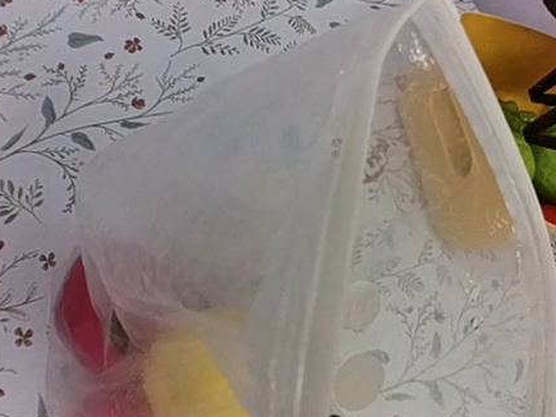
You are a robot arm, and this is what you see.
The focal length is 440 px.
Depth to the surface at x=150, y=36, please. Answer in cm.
about 35.6 centimeters
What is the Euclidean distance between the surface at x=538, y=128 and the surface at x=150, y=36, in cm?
about 35.0 centimeters
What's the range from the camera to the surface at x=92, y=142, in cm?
about 30.9 centimeters
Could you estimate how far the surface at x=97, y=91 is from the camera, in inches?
about 12.7 inches
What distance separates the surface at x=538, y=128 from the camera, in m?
about 0.325 meters
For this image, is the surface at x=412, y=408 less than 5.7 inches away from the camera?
no
